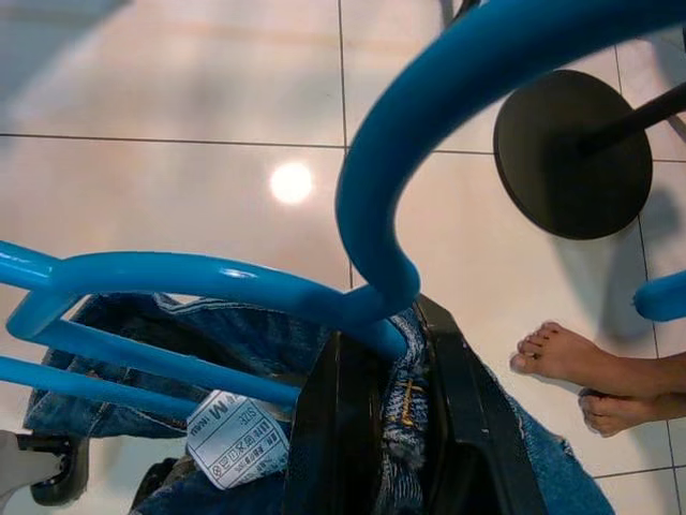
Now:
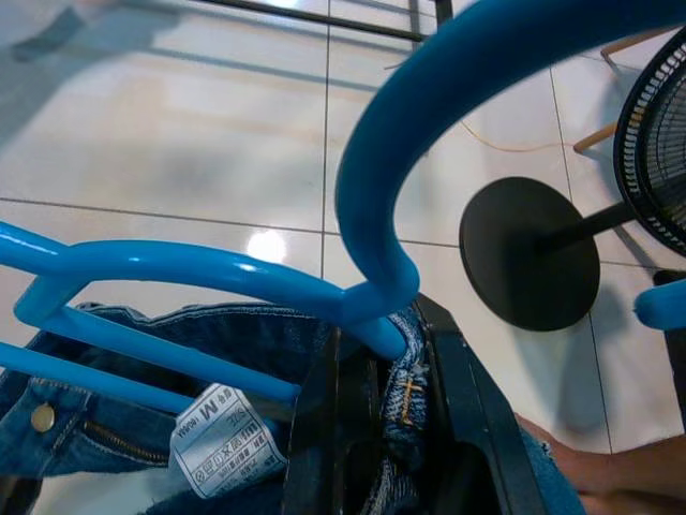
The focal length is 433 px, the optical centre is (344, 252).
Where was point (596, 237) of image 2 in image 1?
[648, 131]
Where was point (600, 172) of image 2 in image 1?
[657, 56]
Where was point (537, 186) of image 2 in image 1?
[581, 79]
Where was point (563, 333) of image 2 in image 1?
[608, 240]
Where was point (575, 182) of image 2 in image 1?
[625, 70]
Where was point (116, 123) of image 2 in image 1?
[117, 45]
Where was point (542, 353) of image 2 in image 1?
[586, 262]
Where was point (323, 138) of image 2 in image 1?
[338, 42]
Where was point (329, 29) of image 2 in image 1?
out of view
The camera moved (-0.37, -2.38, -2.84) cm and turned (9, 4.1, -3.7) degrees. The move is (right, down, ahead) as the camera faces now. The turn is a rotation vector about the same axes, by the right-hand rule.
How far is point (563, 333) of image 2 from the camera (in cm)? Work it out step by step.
Match in image 1: (608, 240)
Lens distortion: small
Without the rotation = (608, 240) rotated by (-9, -4.1, 3.7) degrees = (568, 323)
Disparity in y = 323 - 333 = -10 px
Pixels from centre = 323 - 252 = 71 px
Depth = (focal length * move down - pixels from centre * move ahead) / disparity = (433 * (-2.38) - 71 * (-2.84)) / (-10) = (-1030.54 - (-201.64)) / (-10) = -828.9 / (-10) = 82.9 cm
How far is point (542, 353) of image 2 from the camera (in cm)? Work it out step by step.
Match in image 1: (586, 262)
Lens distortion: small
Without the rotation = (586, 262) rotated by (-9, -4.1, 3.7) degrees = (548, 344)
Disparity in y = 344 - 353 = -9 px, too small to triangulate
Estimated depth: about 79.7 cm
